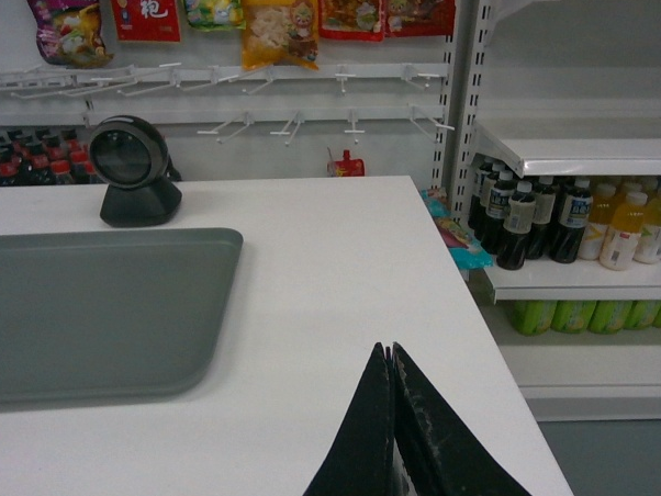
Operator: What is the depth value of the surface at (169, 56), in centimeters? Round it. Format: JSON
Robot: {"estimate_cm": 105}
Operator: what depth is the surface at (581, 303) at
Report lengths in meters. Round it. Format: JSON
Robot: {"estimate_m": 1.15}
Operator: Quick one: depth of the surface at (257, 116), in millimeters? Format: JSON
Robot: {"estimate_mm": 1122}
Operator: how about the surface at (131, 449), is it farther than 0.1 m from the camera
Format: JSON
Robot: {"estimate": true}
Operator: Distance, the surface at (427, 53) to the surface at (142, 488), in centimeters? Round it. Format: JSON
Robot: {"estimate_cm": 107}
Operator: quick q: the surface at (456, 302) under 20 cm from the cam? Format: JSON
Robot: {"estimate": false}
